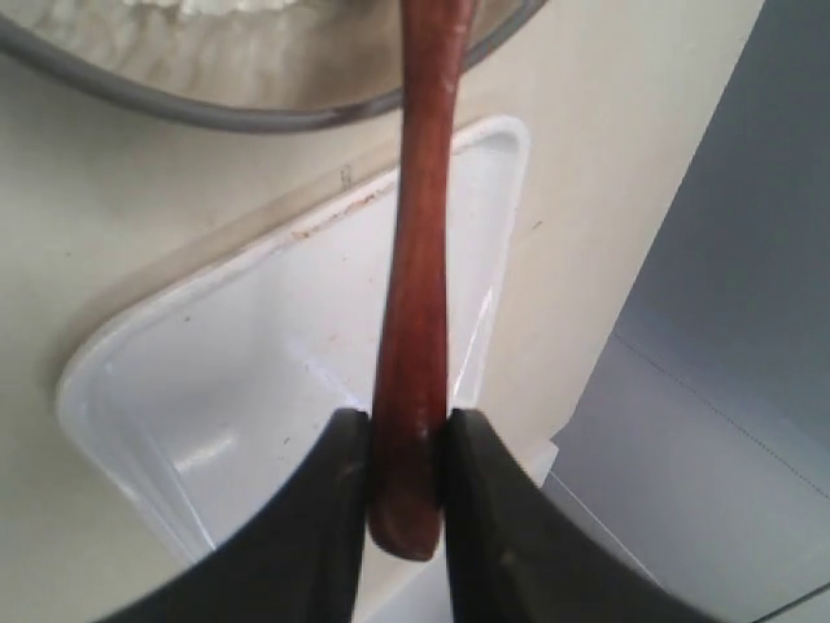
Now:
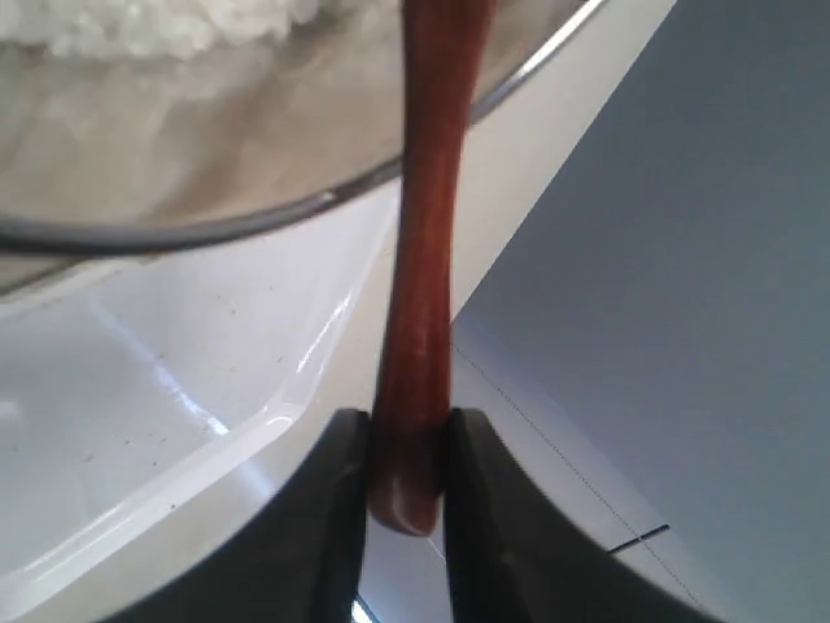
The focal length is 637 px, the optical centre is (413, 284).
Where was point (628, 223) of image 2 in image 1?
[798, 182]
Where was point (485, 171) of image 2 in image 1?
[611, 144]
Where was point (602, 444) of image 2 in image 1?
[817, 432]
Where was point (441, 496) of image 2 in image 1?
on the gripper
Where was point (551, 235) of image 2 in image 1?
[712, 212]
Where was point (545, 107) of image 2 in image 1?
[662, 67]
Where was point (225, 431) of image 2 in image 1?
hidden
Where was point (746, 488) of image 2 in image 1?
out of view
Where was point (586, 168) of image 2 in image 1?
[738, 132]
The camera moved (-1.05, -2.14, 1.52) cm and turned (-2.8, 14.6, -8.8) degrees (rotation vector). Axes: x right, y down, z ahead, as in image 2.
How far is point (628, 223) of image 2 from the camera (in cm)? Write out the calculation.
Match in image 1: (798, 182)
Lens distortion: small
Without the rotation = (798, 182) rotated by (2.8, -14.6, 8.8) degrees = (616, 205)
Parallax in y = 205 - 223 = -18 px
Pixels from centre = 205 - 284 = -79 px
Depth = (focal length * move down - pixels from centre * move ahead) / parallax = (637 * (-2.14) - (-79) * 1.52) / (-18) = (-1363.18 - (-120.08)) / (-18) = -1243.1 / (-18) = 69.1 cm
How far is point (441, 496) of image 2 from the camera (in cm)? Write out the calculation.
Match in image 1: it moves with the camera, so can't triangulate
Depth: about 11.3 cm
